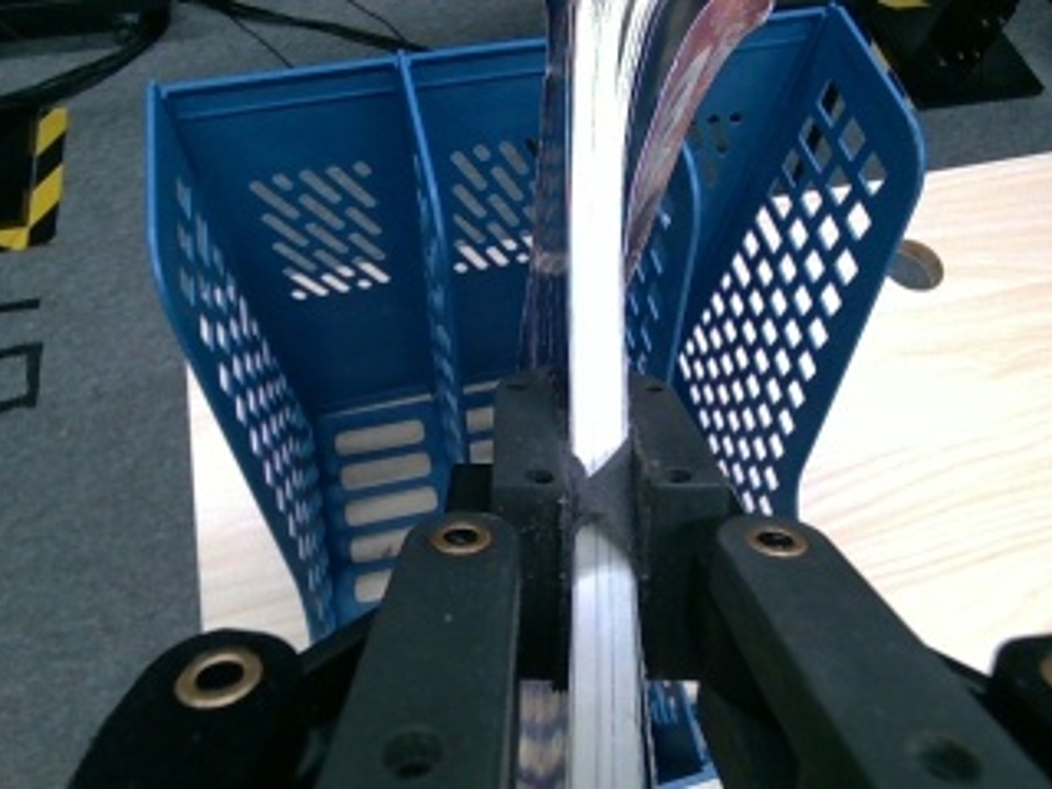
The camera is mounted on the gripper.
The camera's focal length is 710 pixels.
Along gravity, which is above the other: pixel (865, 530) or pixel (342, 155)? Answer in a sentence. The one that's higher is pixel (342, 155).
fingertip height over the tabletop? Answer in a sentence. The tool tip's height over the tabletop is 13.4 inches.
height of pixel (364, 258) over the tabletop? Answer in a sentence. Relative to the tabletop, the height of pixel (364, 258) is 6.3 inches.
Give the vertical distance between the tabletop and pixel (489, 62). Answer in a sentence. Relative to the tabletop, the height of pixel (489, 62) is 10.3 inches.
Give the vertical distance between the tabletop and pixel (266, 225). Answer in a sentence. Measured up from the tabletop, pixel (266, 225) is at 7.6 inches.
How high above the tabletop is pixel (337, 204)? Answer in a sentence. Pixel (337, 204) is 7.9 inches above the tabletop.
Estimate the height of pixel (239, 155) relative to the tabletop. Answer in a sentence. Measured up from the tabletop, pixel (239, 155) is at 9.3 inches.
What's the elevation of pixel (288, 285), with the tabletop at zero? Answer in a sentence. Relative to the tabletop, the height of pixel (288, 285) is 5.8 inches.
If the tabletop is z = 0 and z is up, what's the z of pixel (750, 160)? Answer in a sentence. Measured up from the tabletop, pixel (750, 160) is at 7.7 inches.
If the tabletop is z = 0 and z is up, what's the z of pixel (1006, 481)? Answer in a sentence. Relative to the tabletop, the height of pixel (1006, 481) is 0.0 inches.
